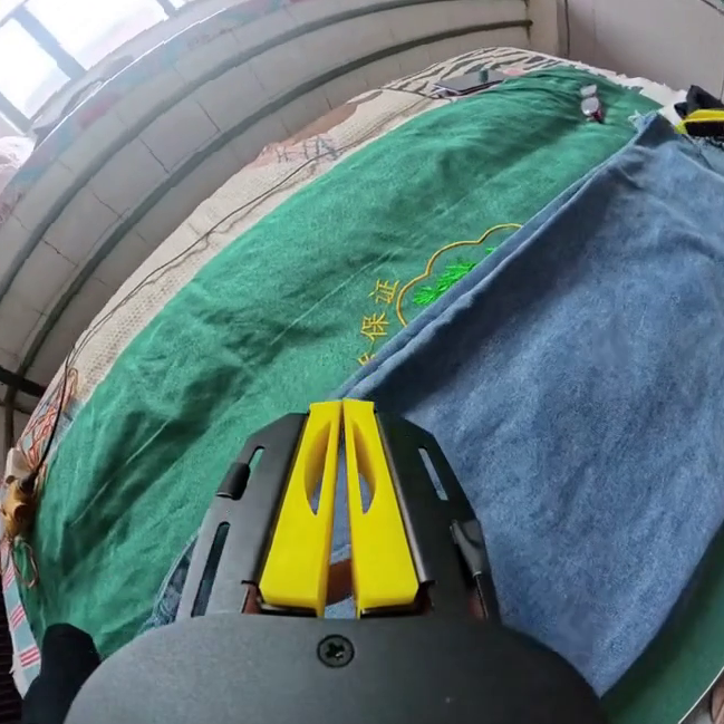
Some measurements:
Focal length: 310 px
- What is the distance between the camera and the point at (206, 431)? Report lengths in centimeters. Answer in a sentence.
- Measured from the camera, the point at (206, 431) is 33.5 cm away.
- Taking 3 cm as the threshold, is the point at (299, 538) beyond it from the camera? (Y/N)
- Y
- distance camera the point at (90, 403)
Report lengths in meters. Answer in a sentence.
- Seen from the camera, the point at (90, 403) lies at a depth of 0.403 m.
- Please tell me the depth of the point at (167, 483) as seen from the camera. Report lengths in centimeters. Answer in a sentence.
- The distance between the lens and the point at (167, 483) is 31.7 cm.
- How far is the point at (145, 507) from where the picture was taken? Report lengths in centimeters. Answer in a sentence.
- From the lens, the point at (145, 507) is about 31.0 cm away.
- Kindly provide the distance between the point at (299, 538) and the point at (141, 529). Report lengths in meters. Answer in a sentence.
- The 3D distance between the point at (299, 538) and the point at (141, 529) comes to 0.385 m.
